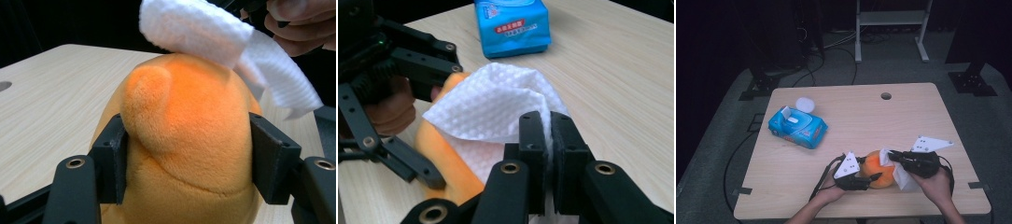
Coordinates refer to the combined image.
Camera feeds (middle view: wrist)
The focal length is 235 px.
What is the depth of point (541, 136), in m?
0.081
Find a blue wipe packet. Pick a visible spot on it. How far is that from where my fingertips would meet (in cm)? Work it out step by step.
Where the fingertips would meet: pixel (538, 126), depth ≈ 11.2 cm
Blue wipe packet: pixel (510, 18), depth ≈ 35.4 cm
Forward = object depth - fingertip depth = 35.4 - 11.2 = 24.2 cm
Right of the fingertips ≈ -2.2 cm
Down from the fingertips ≈ -14.9 cm
Total distance = sqrt(forward^2 + right^2 + down^2) = sqrt(24.2^2 + (-2.2)^2 + (-14.9)^2) = 28.5 cm
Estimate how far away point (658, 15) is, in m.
1.425
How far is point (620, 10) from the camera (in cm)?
51.1
